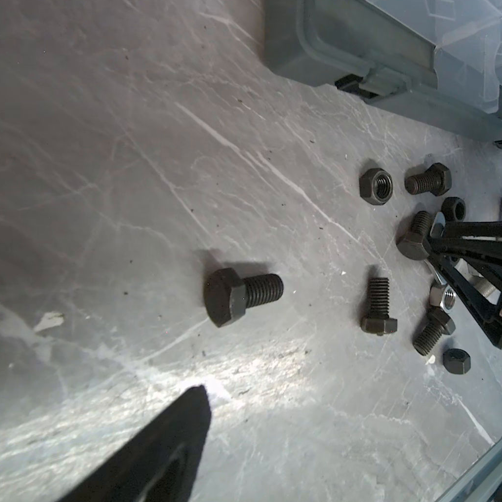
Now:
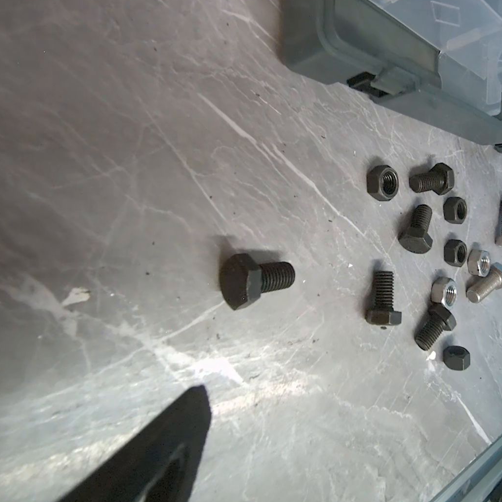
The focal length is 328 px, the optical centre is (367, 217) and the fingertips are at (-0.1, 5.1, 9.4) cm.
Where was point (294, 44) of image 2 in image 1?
[277, 46]
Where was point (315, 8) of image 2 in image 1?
[295, 8]
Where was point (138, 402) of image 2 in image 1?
[120, 425]
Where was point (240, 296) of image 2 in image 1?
[223, 314]
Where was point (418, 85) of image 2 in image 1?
[410, 85]
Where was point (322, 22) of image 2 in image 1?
[303, 24]
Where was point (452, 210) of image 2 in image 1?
[451, 210]
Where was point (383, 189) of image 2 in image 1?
[376, 193]
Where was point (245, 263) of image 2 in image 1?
[227, 279]
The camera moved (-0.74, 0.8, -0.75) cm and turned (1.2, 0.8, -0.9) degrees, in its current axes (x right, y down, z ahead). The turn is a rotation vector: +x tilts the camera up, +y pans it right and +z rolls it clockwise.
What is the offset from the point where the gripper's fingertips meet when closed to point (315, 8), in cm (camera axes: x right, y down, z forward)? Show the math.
Same point in image 1: (295, 8)
Lens distortion: small
Without the rotation = (295, 8) rotated by (-1.2, -0.8, 0.9) degrees = (294, 16)
Shift in x = 294 - 315 = -21 px
Pixels from centre = 294 - 367 = -73 px
Depth = (focal length · move right - pixels from centre · move ahead) / shift = (328 · (-0.74) - (-73) · (-0.75)) / (-21) = (-242.72 - 54.75) / (-21) = -297.47 / (-21) = 14.2 cm
Right of the camera ≈ -2.2 cm
Down from the camera ≈ -8.5 cm
Offset = (right, down, depth) - fingertips = (-2.2, -8.5, 14.2) - (-0.1, 5.1, 9.4) = (-2.1, -13.6, 4.8) cm
Between the fingers? no
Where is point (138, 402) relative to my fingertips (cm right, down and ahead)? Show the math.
Same point in image 1: (120, 425)
Lens distortion: small
Without the rotation = (120, 425) rotated by (-1.2, -0.8, 0.9) degrees = (106, 433)
Shift in x = 106 - 138 = -32 px
Pixels from centre = 106 - 367 = -261 px
Depth = (focal length · move right - pixels from centre · move ahead) / shift = (328 · (-0.74) - (-261) · (-0.75)) / (-32) = (-242.72 - 195.75) / (-32) = -438.47 / (-32) = 13.7 cm
Right of the camera ≈ -9.6 cm
Down from the camera ≈ 7.2 cm
Offset = (right, down, depth) - fingertips = (-9.6, 7.2, 13.7) - (-0.1, 5.1, 9.4) = (-9.5, 2.1, 4.3) cm
Between the fingers? no
